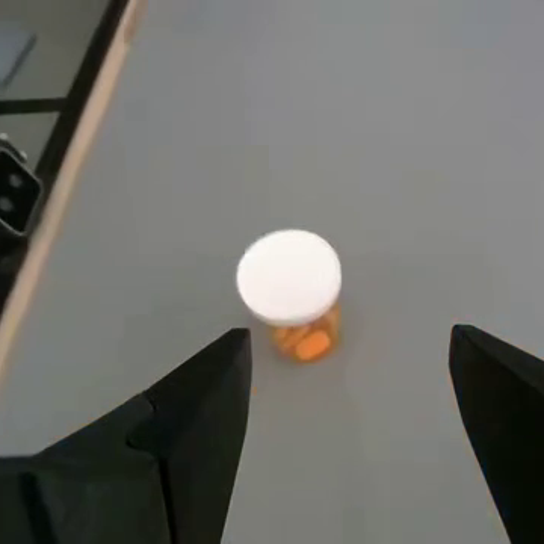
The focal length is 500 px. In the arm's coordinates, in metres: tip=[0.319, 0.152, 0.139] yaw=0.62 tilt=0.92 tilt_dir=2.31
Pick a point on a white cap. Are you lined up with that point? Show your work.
White cap: at (289, 269)
Where the gripper would land if lowered vertically: (389, 477)
Error right in the image: about -0.039 m
Error up in the image: about 0.081 m
Image right, in the arm's axes = (cos(yaw), sin(yaw)) = (cos(0.62), sin(0.62)) = (0.814, 0.581)
Image up, in the arm's axes = (-sin(yaw), cos(yaw)) = (-0.581, 0.814)
Move = error right * image right + error up * image up = -0.039 * (0.814, 0.581) + 0.081 * (-0.581, 0.814) = (-0.079, 0.043) m
Target = tip + move = (0.319, 0.152) + (-0.079, 0.043) = (0.240, 0.195) m
Length of the move = sqrt((-0.079)^2 + 0.043^2) = 0.090 m
Lined up (within 0.02 m)? 0.090 >= 0.02, so no
